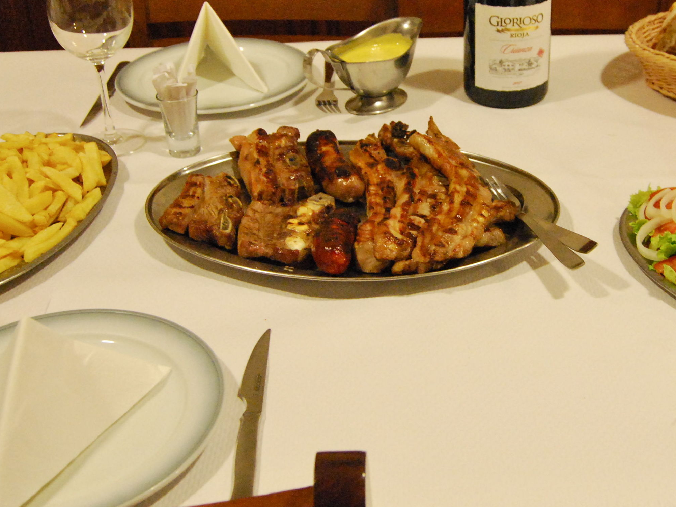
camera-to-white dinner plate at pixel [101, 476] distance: 70 centimeters
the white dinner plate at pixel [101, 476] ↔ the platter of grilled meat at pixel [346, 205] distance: 37 centimeters
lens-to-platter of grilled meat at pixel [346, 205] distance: 99 centimeters
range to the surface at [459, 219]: 90 centimeters
